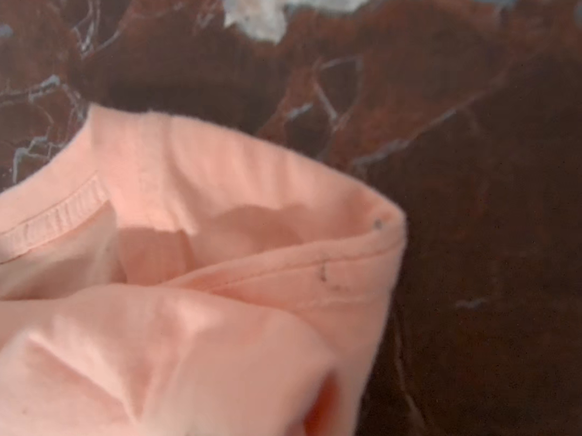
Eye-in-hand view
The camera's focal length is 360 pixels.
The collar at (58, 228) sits 0.13 m from the camera.
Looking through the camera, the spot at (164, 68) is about 0.10 m away.
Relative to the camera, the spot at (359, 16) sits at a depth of 0.08 m.
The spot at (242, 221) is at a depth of 0.09 m.
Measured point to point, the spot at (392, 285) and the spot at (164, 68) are 0.08 m apart.
